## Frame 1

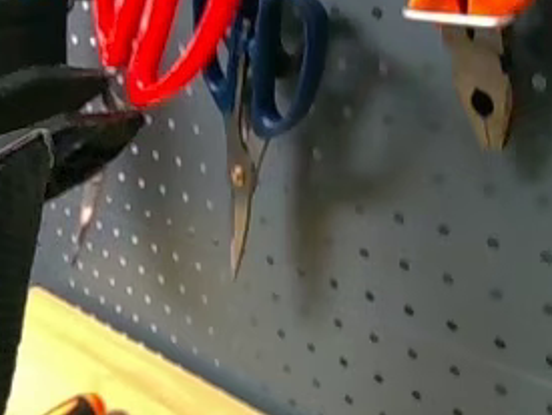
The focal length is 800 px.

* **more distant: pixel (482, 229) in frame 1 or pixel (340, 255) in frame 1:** Pixel (340, 255) in frame 1.
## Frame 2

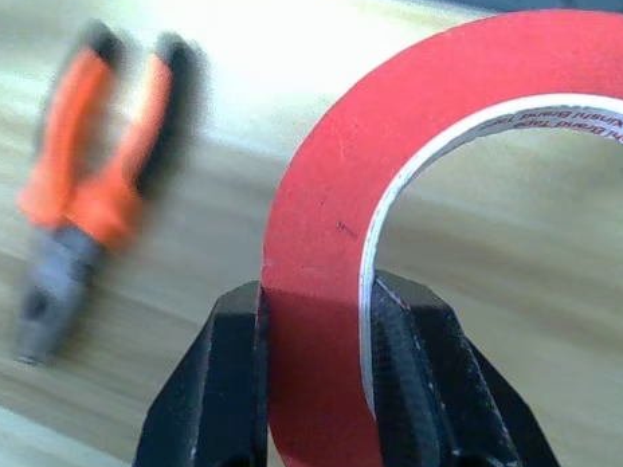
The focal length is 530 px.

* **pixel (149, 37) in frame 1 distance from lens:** 29.6 cm.
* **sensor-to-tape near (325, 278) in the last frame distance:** 9.0 cm.
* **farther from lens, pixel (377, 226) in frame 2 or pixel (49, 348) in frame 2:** Pixel (49, 348) in frame 2.
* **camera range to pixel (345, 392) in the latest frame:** 8.7 cm.
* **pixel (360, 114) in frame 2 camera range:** 9.8 cm.
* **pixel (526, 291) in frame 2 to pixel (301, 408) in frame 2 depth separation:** 10.8 cm.
